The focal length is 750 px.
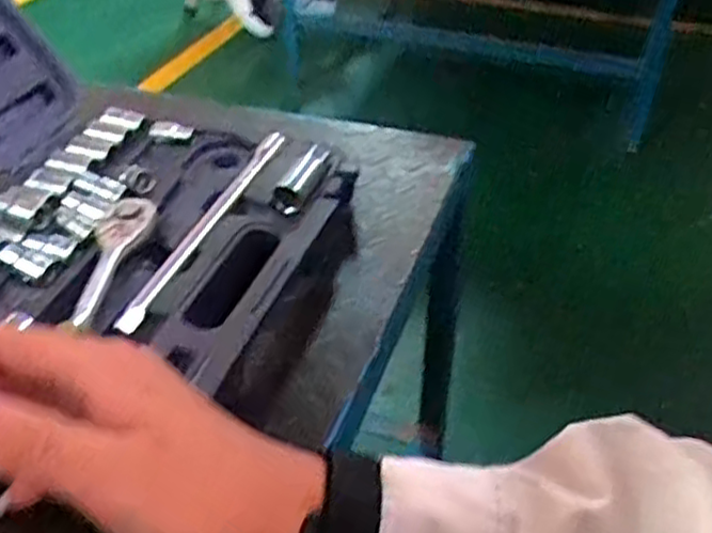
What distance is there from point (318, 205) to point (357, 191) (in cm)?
6.0

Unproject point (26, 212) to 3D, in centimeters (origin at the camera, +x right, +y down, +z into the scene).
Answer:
(-24.0, -4.0, 54.4)

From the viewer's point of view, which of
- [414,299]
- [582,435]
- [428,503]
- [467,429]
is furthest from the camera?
[467,429]

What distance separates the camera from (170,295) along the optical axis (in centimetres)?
49.5

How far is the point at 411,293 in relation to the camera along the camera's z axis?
0.829 metres

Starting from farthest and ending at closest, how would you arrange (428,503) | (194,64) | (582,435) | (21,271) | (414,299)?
(194,64)
(414,299)
(21,271)
(582,435)
(428,503)

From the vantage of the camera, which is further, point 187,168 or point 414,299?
point 414,299

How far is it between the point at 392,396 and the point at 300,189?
435 millimetres

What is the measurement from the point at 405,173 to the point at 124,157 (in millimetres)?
239

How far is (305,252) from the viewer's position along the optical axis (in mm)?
554

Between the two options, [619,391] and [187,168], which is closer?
[187,168]

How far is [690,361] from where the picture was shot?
763 millimetres

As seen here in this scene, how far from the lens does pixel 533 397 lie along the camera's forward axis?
0.879 m

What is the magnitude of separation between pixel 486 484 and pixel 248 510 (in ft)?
0.321

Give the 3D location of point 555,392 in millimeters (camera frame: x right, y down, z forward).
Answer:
(229, 145, 858)

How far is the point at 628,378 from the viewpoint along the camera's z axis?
2.662 ft

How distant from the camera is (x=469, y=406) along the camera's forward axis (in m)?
0.915

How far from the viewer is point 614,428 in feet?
1.056

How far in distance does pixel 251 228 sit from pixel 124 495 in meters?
0.319

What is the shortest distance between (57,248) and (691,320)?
565 mm

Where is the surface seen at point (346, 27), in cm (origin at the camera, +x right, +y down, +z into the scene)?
(-2.5, -61.9, 193.1)

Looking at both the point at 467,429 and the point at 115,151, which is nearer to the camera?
the point at 115,151

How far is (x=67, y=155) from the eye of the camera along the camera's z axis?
61.4 centimetres
